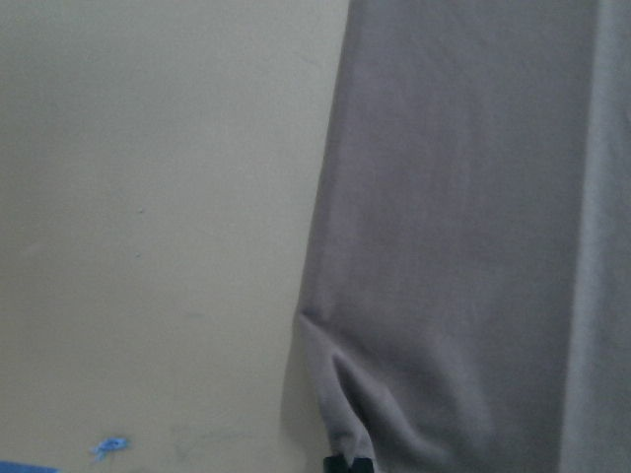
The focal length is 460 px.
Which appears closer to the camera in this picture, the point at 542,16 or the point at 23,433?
the point at 23,433

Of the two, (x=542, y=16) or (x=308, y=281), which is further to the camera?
(x=542, y=16)

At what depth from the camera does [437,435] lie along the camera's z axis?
6.52 inches

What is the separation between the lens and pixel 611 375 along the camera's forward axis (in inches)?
6.95

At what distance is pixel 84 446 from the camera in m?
0.160

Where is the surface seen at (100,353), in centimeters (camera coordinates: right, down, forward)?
(-7.7, 4.1, 16.4)

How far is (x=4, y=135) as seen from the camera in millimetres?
171

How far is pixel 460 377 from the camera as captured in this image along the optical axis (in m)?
0.170

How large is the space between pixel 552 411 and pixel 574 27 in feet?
0.518

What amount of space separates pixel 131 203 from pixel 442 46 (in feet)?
0.454

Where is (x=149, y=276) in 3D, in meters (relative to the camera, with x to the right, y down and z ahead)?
(-0.061, 0.014, 0.168)

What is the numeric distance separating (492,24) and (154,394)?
0.198 meters

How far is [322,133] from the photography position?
18.0cm

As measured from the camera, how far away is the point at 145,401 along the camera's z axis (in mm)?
163

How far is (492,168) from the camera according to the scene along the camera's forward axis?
183 mm

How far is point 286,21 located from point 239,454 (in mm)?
167

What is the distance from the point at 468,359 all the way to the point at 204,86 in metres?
0.146

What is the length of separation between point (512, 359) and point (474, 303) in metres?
0.025

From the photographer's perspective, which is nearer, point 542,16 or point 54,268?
point 54,268

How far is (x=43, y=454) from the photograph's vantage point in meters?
0.158

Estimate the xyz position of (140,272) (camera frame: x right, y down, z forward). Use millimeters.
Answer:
(-64, 12, 168)
